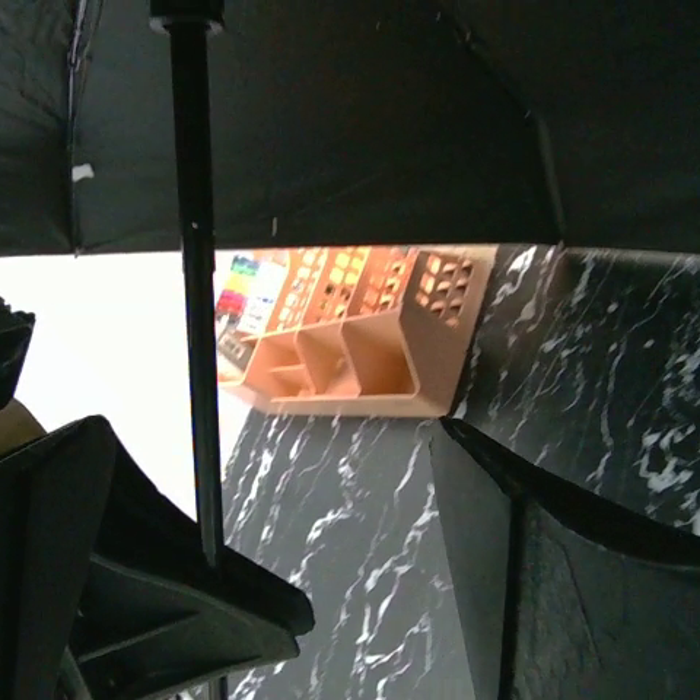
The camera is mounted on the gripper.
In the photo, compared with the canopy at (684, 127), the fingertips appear lower.
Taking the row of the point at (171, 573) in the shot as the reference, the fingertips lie above it.
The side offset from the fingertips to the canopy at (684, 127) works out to 25.3 centimetres to the right.
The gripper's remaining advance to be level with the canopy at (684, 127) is 27.8 centimetres.
